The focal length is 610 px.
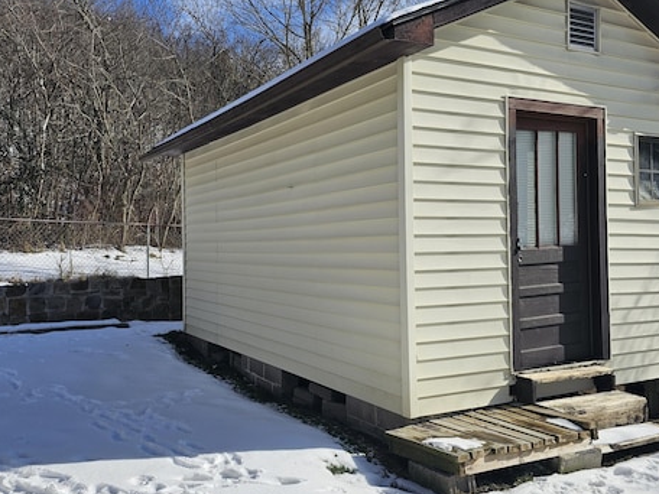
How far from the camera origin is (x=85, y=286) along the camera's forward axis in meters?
8.80

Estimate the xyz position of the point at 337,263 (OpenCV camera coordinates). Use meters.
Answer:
(0.06, 0.13, 4.73)

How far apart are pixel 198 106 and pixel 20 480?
49.4 feet

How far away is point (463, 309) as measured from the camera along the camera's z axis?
13.8 feet

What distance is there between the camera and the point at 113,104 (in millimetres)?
14895

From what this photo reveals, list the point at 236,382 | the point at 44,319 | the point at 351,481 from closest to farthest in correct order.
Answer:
the point at 351,481
the point at 236,382
the point at 44,319

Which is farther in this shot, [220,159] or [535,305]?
[220,159]

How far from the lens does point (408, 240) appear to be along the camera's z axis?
13.1ft

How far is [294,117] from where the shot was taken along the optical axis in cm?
529

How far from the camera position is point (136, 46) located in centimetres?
1615

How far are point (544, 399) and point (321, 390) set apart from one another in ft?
5.54

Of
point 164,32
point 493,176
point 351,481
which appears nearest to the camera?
point 351,481

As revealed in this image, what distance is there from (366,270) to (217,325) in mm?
3004

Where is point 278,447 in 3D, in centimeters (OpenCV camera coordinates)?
(-35, 135, 413)

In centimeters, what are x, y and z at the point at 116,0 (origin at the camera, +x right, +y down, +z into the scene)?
(-591, -683, 1645)

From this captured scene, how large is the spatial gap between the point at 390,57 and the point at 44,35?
13114 millimetres

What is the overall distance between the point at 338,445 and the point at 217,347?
3.13m

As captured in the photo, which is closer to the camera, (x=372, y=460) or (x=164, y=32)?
(x=372, y=460)

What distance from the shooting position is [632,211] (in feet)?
16.8

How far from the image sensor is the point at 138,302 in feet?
30.2

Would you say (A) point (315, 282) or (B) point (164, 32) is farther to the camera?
(B) point (164, 32)

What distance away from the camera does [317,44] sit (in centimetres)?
1649

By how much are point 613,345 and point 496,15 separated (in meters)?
2.71
